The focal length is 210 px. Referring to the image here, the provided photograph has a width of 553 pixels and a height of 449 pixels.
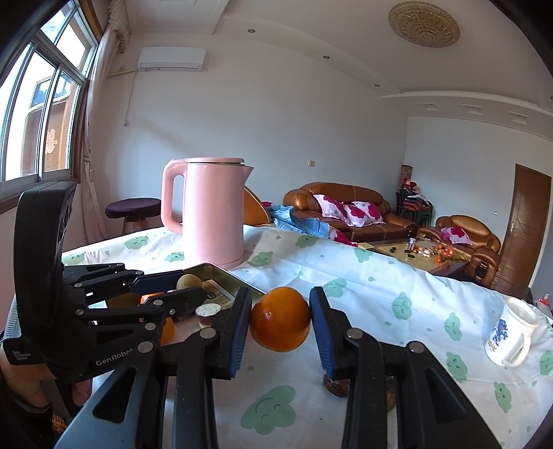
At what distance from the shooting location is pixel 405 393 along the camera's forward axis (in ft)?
0.158

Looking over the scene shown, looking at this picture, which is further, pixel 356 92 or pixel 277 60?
pixel 356 92

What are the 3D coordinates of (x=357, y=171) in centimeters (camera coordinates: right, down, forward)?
(135.0, -115.3, 335.9)

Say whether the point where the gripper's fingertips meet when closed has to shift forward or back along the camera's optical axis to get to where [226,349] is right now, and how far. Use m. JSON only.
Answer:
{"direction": "back", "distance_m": 0.058}

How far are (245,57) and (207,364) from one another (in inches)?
121.36

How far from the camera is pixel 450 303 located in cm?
30.1

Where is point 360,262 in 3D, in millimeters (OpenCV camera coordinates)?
(172, 52, 424)

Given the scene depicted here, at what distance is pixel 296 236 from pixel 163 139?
2.271 meters

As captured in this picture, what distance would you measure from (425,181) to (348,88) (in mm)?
2406

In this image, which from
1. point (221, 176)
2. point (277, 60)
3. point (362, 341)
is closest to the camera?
point (362, 341)

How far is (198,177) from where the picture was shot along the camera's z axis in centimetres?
37.5

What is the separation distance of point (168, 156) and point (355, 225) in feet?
7.915

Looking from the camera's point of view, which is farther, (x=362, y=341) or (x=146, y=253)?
(x=146, y=253)

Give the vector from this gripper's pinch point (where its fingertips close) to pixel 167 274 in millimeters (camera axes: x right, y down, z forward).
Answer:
(-103, -3, 44)

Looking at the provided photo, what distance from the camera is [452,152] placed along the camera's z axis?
9.355 ft

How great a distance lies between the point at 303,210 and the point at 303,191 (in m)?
0.327

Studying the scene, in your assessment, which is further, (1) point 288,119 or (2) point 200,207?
(1) point 288,119

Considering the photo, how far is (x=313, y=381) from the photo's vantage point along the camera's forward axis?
0.198m

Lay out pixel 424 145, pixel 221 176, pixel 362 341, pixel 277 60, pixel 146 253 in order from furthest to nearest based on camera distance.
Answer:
1. pixel 424 145
2. pixel 277 60
3. pixel 146 253
4. pixel 221 176
5. pixel 362 341

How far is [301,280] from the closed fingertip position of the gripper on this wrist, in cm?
30.1

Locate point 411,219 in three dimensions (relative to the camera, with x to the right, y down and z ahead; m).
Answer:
(2.483, -0.354, 3.423)

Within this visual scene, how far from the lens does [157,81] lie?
1645 millimetres

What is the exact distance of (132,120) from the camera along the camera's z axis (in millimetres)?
1685

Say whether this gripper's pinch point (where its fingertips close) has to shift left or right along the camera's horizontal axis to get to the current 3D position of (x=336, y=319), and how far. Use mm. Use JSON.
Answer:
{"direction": "right", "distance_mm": 25}

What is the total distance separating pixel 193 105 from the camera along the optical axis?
1.974m

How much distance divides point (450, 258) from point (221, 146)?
2777mm

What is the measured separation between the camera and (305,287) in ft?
1.313
